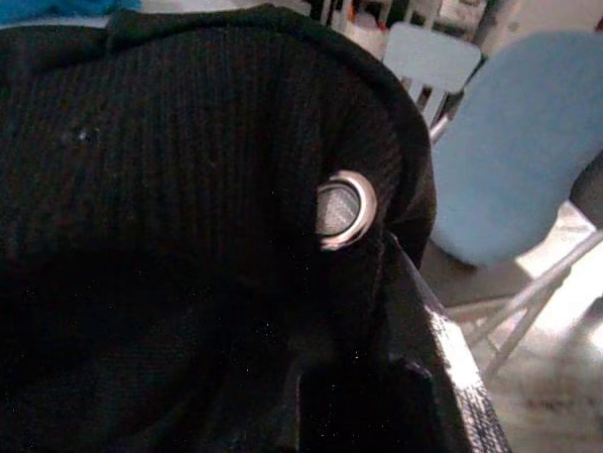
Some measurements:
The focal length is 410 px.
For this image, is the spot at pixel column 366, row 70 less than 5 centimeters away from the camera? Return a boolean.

False

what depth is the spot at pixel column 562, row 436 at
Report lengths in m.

Somewhere near 1.040 meters.

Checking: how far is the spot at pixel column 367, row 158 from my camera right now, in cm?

6.8 centimeters.

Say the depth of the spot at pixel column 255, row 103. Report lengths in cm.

Estimated at 6.2 centimeters.

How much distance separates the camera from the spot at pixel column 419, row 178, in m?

0.075 meters.

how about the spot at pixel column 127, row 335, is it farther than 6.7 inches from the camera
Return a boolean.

False

